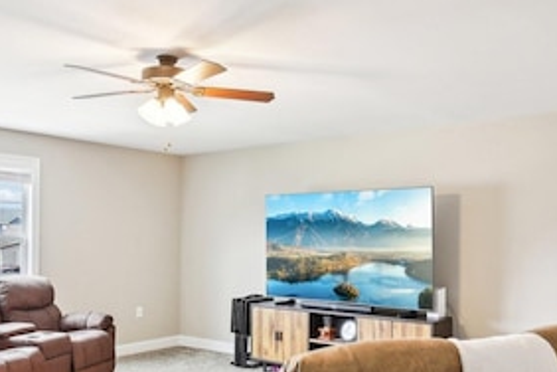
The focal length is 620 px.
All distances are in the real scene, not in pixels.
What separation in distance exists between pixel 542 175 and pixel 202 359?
153 inches

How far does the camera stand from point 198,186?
764 cm

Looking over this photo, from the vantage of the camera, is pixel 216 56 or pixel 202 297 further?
pixel 202 297

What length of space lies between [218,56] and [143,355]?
4406mm

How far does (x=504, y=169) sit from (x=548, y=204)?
0.47 meters

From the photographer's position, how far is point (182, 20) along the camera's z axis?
300cm

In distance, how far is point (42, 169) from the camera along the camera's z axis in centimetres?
635

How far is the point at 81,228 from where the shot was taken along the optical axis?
21.8ft

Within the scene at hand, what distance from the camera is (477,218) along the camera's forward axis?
555 cm

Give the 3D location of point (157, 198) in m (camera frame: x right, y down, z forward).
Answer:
(-1.48, 0.17, 7.50)

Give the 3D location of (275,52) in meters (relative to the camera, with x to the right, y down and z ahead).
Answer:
(-0.02, -0.75, 3.54)

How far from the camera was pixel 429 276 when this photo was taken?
5.47m

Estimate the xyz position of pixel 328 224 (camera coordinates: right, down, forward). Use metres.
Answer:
(0.50, 0.39, 6.16)

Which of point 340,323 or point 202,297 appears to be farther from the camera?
point 202,297

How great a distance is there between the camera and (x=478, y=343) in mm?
2206

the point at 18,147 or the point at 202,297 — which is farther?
the point at 202,297

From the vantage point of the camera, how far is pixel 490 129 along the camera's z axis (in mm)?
5532

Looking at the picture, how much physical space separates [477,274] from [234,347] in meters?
2.79

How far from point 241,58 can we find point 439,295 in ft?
9.87

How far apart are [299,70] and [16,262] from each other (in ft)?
12.9

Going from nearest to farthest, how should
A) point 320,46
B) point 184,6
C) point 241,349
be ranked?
1. point 184,6
2. point 320,46
3. point 241,349

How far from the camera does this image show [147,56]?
3535mm

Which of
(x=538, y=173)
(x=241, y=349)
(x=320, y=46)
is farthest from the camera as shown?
(x=241, y=349)
